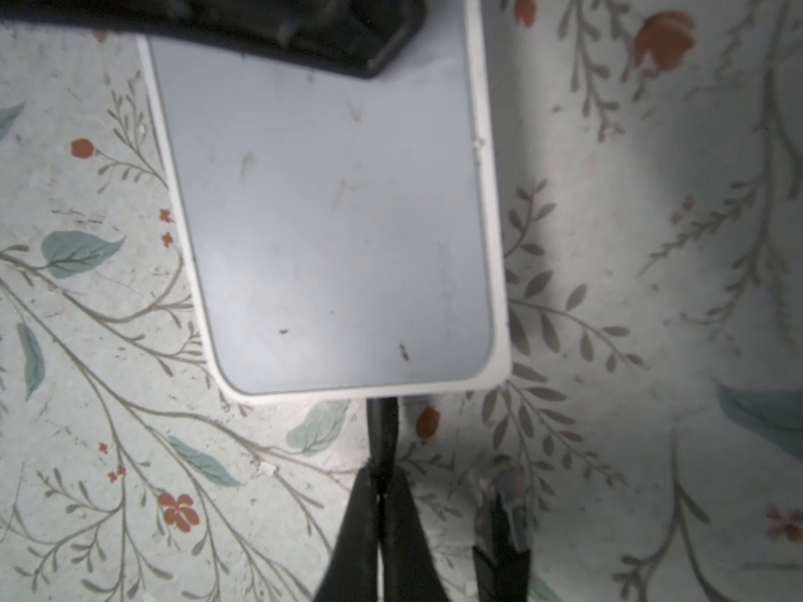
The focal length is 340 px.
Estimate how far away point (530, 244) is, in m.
0.085
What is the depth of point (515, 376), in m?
0.091
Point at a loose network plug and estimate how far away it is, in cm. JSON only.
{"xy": [508, 500], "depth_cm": 8.6}
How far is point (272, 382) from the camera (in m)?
0.079
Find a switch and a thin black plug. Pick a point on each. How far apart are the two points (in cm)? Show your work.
Switch: at (335, 208), depth ≈ 7.2 cm
Thin black plug: at (382, 423), depth ≈ 8.5 cm
Gap across the image ≈ 4.8 cm
Depth gap = 8.5 − 7.2 = 1.3 cm
Total distance = √(gap across the image² + depth gap²) = √(4.8² + 1.3²) = 5.0 cm
